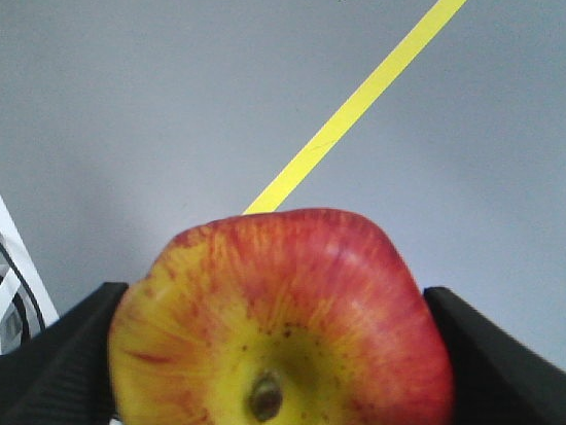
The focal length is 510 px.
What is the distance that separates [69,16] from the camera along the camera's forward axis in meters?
1.263

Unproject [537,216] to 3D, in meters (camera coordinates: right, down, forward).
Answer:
(0.522, 0.008, 1.060)

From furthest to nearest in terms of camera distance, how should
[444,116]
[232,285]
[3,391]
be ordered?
[444,116] → [232,285] → [3,391]

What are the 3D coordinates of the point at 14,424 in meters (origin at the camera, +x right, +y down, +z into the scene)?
(-0.036, 0.028, 0.070)

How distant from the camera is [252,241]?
10.2 centimetres

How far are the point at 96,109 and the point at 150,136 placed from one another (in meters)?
0.144

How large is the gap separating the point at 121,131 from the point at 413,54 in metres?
0.746

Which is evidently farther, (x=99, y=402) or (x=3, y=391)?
(x=99, y=402)

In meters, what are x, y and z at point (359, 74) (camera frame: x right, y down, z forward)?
(0.191, -0.344, 1.262)

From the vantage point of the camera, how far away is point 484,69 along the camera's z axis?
1.193m

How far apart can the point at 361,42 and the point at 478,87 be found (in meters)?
0.311

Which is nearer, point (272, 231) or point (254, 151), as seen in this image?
point (272, 231)

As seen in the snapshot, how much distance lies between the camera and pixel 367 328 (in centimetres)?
9.7

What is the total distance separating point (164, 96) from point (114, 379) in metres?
1.292

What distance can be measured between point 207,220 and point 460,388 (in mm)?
1151

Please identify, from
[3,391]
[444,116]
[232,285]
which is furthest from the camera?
[444,116]

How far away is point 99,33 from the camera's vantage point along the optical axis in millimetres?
1298

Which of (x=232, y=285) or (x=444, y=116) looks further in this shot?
(x=444, y=116)

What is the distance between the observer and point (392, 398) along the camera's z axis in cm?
9.4

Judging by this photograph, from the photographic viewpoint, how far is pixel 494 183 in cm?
110.0

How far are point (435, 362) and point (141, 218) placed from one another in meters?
1.089

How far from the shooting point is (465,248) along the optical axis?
1.074m

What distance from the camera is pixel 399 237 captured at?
1111 mm
